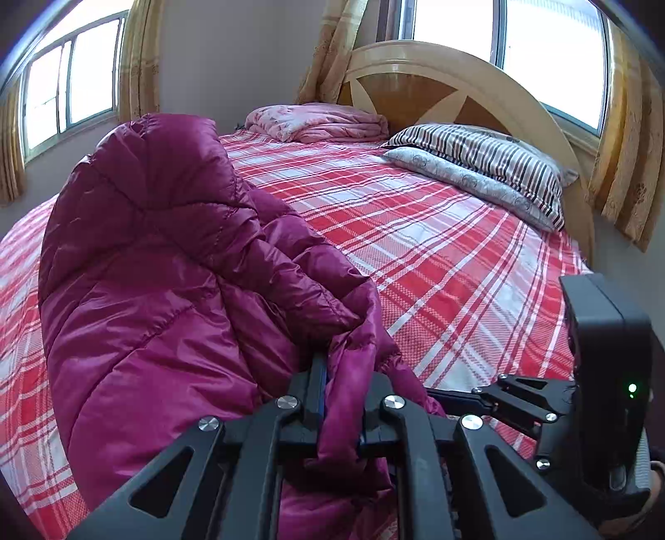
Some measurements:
Q1. Is a bed visible? Yes or no?
A1. yes

Q2. Checking: how far is the crumpled pink blanket seen at [316, 123] from my camera right now? Use a full sentence.
A2. The picture puts the crumpled pink blanket seen at [316, 123] at a depth of 82.6 centimetres.

Q3. Depth estimate for the spot at [451, 340], please. Use a full sentence.
A3. The spot at [451, 340] appears at a camera distance of 21.6 centimetres.

Q4. Is a striped pillow visible? Yes or no?
A4. yes

Q5. Measure the straight-line distance from the spot at [250, 165] to the curved wooden headboard seen at [437, 87]. Use a full sentence.
A5. The spot at [250, 165] and the curved wooden headboard seen at [437, 87] are 81.3 centimetres apart.

